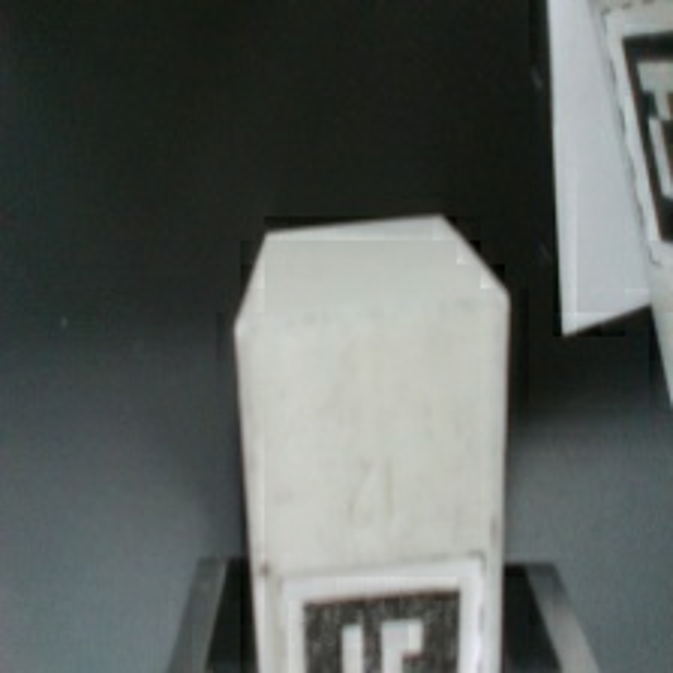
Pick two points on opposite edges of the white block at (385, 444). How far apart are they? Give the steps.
True size ≈ 2.9 cm
Edges: (244, 444), (503, 444)
Size in the image = 503 - 244 = 259 px
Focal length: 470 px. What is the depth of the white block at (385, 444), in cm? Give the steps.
Depth = focal length × true size / size in the image = 470 × 2.9 / 259 = 5.3 cm
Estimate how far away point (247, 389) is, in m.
0.051
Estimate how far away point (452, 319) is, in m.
0.051
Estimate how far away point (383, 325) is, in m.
0.050
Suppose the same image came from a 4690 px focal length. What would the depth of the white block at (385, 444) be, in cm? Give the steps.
Depth = focal length × true size / size in the image = 4690 × 2.9 / 259 = 52.5 cm
